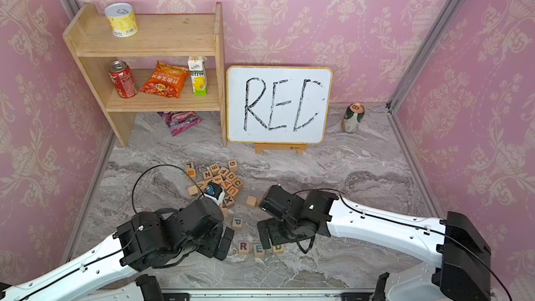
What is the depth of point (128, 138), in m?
1.12
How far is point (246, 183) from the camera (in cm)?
99.3
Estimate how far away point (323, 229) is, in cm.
54.7
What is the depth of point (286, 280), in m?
0.80
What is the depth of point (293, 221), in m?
0.62
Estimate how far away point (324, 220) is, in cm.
52.7
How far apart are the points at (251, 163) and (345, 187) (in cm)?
33.7
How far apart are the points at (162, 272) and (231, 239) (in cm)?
33.1
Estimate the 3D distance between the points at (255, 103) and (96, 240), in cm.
66.2
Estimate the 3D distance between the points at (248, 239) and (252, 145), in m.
0.34
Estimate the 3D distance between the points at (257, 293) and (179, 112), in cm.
71.4
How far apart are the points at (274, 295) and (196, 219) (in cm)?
45.5
